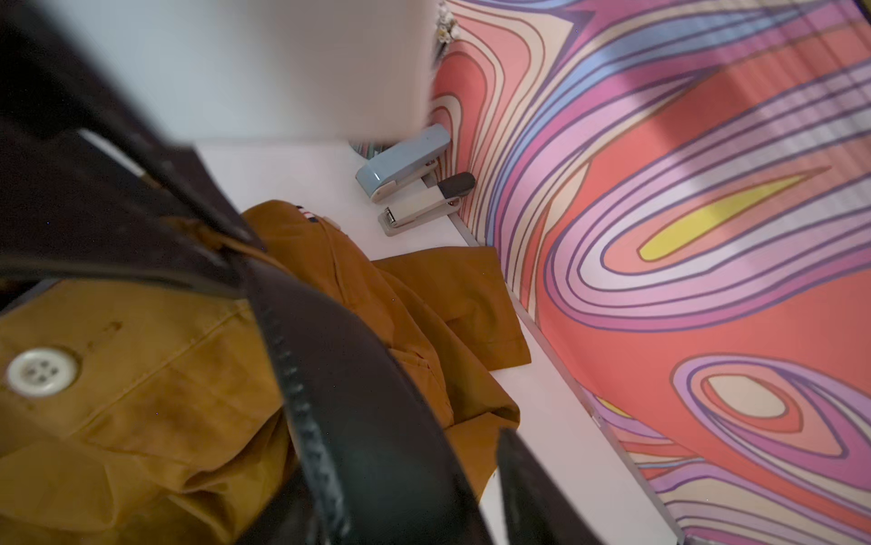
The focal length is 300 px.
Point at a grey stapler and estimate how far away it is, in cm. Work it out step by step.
Pixel: (406, 161)
Opposite edges: (362, 186), (450, 138)
Size in the image = √((450 - 362)² + (186 - 138)²) = 100 px
Real size ≈ 15.1 cm
Distance from the camera = focal length × real size / size in the image = 300 × 15.1 / 100 = 45.3 cm
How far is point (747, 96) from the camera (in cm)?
26.4
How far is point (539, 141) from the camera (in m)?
0.40
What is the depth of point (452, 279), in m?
0.45
